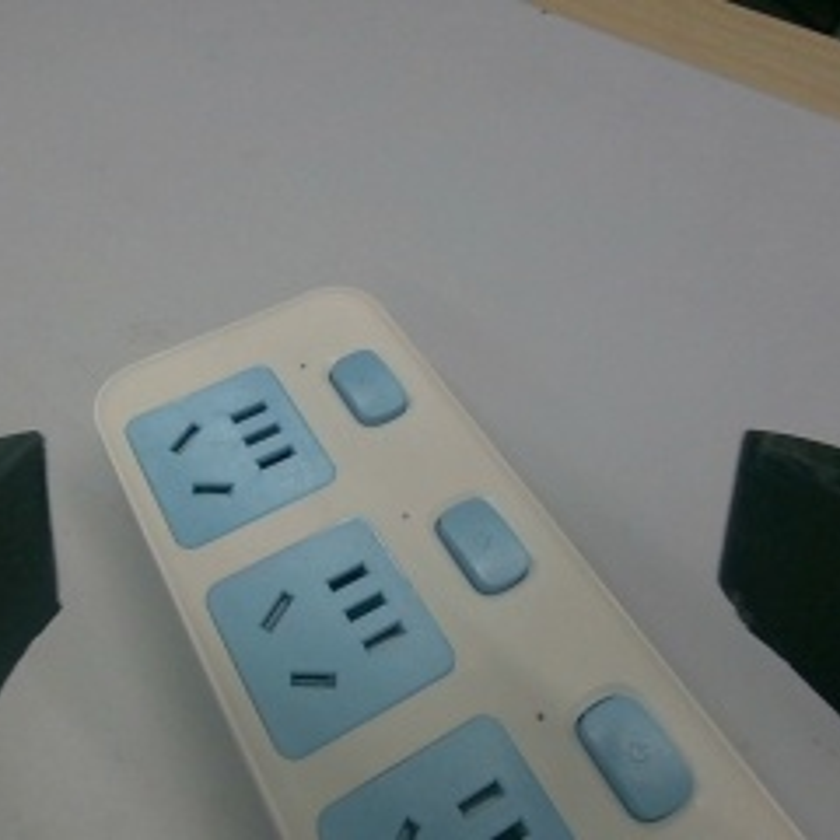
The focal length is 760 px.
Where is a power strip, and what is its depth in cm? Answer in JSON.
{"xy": [453, 698], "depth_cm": 12.7}
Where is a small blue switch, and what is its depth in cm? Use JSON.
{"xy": [365, 383], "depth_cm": 16.4}
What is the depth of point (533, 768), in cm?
12.1
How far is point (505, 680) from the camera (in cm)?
12.8
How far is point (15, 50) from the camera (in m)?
0.301
